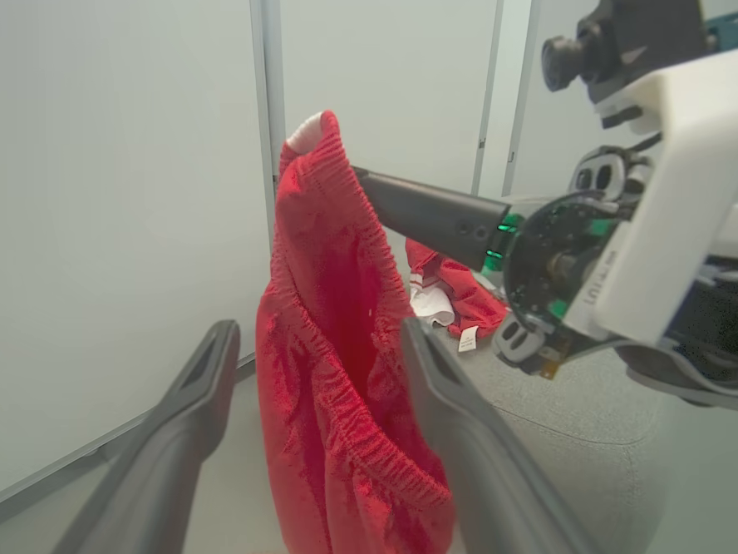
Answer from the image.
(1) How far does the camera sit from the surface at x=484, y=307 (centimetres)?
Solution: 51.4cm
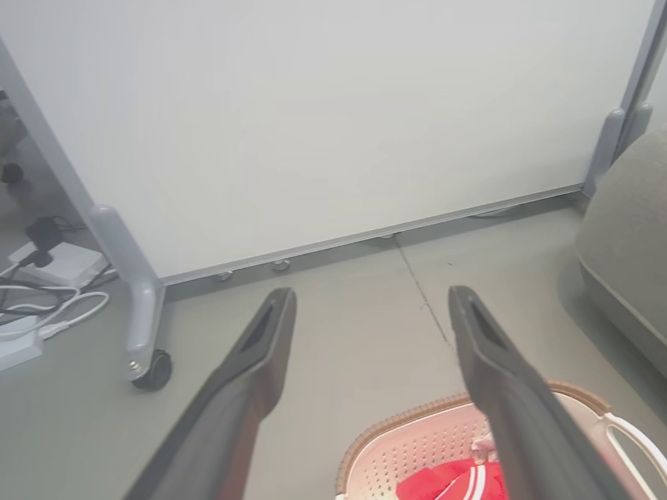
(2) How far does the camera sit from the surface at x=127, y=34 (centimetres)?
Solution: 49.5cm
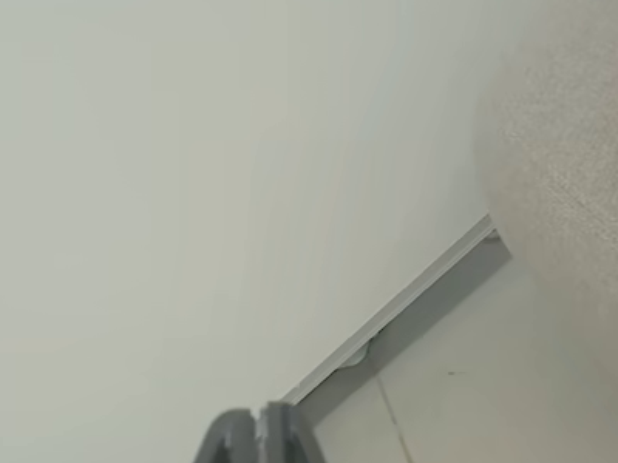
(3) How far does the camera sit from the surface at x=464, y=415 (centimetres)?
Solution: 77.8cm
